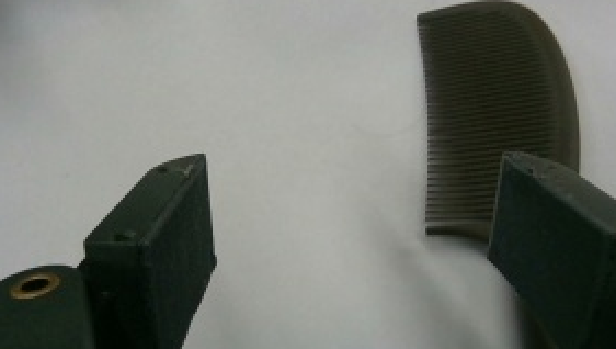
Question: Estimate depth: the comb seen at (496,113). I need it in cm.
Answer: 17.3

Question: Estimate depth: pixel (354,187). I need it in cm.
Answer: 17.9

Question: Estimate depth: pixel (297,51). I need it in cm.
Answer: 22.0

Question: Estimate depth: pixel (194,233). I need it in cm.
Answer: 9.0

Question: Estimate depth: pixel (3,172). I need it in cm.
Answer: 23.3

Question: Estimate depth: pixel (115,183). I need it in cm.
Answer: 21.0

